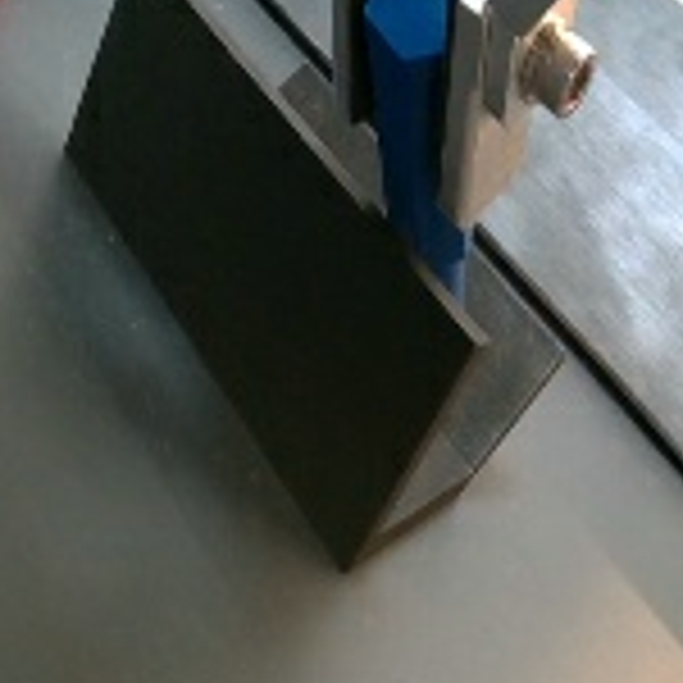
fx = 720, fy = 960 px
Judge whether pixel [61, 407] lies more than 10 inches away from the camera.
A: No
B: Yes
A
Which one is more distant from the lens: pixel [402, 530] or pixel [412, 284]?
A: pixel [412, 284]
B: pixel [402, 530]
B
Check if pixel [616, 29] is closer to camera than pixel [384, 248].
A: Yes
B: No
B
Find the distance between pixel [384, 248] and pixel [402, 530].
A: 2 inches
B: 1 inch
A
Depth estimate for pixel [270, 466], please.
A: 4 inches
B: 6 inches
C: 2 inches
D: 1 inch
B
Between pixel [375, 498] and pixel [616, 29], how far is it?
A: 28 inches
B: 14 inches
B
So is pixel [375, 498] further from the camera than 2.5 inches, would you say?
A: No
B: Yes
B
